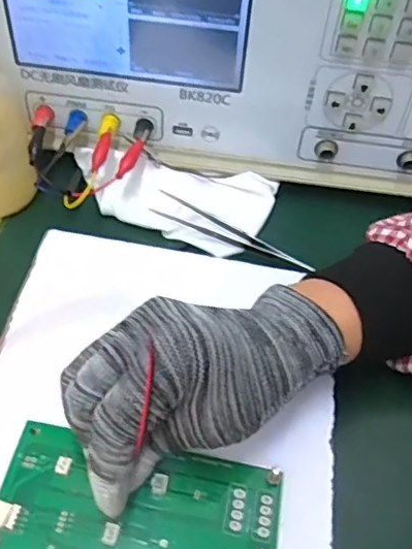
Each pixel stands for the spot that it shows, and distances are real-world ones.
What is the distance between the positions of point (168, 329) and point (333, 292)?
0.11 meters

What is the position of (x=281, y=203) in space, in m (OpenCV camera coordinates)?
(0.055, -0.052, 0.437)

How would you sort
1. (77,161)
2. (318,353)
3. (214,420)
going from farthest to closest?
1. (77,161)
2. (318,353)
3. (214,420)

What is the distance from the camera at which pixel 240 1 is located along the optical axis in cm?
35.9

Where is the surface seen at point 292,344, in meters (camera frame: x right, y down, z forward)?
(0.042, 0.034, 0.290)

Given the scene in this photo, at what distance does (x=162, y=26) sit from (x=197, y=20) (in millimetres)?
23

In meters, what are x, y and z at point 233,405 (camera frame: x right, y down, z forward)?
(0.012, 0.058, 0.267)

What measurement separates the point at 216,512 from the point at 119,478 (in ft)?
0.20

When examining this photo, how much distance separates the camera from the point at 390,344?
357 mm

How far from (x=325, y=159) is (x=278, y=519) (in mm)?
251

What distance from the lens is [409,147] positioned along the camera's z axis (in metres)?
0.42

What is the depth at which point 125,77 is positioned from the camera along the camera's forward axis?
1.333 feet

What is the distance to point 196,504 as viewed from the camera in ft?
0.96

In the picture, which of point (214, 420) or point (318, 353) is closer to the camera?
point (214, 420)

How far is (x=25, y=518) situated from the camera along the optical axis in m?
0.28

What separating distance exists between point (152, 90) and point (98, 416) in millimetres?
248

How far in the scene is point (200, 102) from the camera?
0.41m

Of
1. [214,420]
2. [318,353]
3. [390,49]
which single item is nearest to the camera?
[214,420]

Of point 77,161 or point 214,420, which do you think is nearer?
point 214,420

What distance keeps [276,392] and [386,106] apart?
8.75 inches

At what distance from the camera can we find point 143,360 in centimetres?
25.4

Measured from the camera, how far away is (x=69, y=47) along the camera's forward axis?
15.53 inches
